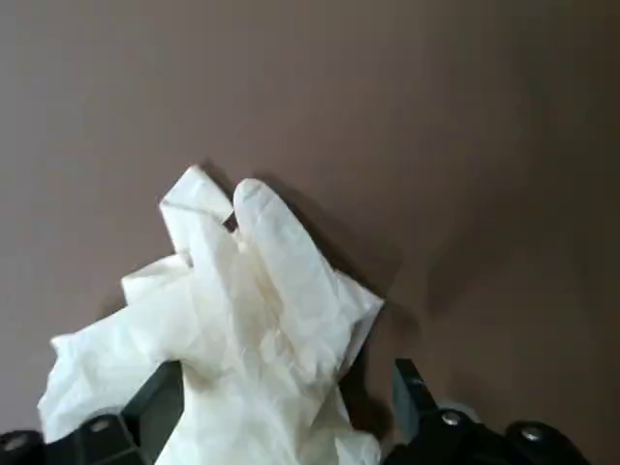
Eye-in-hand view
Operator: I need to point straight at the disposable gloves located at (262, 321). How much left/right, how much up/down?
Robot: The offset is 1cm to the left and 2cm up.
Operator: What's the camera depth reading for the disposable gloves located at (262, 321)?
Robot: Estimated at 16cm.
